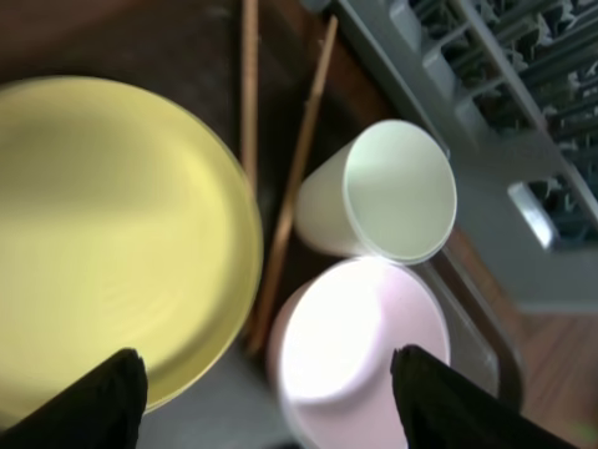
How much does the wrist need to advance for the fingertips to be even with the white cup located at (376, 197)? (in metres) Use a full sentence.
The approach-axis offset between the TCP and the white cup located at (376, 197) is 0.17 metres.
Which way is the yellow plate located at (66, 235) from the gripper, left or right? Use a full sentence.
To bring the tool in line with the yellow plate located at (66, 235), nudge it left.
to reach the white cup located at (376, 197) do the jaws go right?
yes
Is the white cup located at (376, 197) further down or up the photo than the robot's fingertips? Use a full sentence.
In the photo, the white cup located at (376, 197) appears further up.
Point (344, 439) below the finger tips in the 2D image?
Yes.
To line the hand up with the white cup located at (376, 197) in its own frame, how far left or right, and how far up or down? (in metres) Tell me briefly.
Move 0.07 metres to the right and 0.03 metres down.
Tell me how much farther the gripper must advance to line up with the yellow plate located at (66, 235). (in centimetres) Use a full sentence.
Only counting the approach direction, the yellow plate located at (66, 235) is forward of the fingertip plane by 13 centimetres.
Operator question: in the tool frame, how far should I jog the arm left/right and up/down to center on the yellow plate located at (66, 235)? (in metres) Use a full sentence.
Move the gripper 0.11 metres to the left and 0.03 metres down.
